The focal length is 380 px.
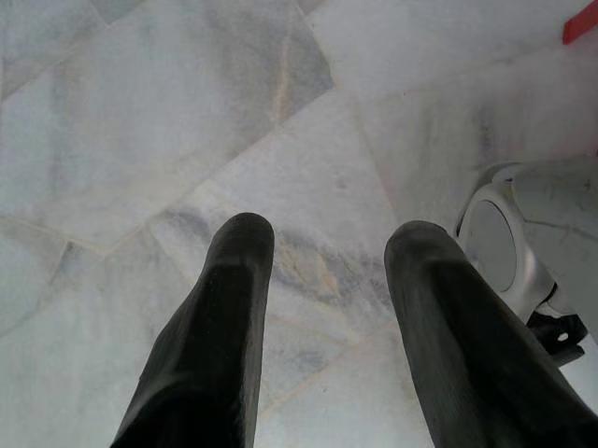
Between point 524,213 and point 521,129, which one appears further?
point 521,129

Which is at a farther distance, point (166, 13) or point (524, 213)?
point (166, 13)

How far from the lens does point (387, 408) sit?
1.586 feet

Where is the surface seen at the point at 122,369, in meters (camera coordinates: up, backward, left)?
(-0.205, -0.526, 0.251)

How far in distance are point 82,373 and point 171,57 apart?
1.616 ft

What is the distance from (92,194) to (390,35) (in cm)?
51.2

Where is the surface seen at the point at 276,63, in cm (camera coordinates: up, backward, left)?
(24.5, -57.6, 4.0)

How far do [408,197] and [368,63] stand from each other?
0.693 feet

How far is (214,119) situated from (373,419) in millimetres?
475

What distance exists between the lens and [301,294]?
0.519 m

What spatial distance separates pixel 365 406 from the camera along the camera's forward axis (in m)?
0.486

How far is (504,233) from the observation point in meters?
0.247

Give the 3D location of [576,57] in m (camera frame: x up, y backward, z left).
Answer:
(0.238, -0.538, -0.393)

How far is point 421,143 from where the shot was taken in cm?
53.6

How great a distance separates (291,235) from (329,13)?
0.351 metres

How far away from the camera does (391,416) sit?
1.579 feet

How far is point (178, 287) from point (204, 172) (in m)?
0.171

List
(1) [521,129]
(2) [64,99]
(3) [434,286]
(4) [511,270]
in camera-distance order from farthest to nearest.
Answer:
(2) [64,99], (1) [521,129], (4) [511,270], (3) [434,286]

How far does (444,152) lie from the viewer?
531 millimetres

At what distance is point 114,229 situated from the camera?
561 mm

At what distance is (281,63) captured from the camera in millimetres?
575

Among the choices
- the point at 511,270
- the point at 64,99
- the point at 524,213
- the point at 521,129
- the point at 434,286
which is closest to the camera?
the point at 434,286
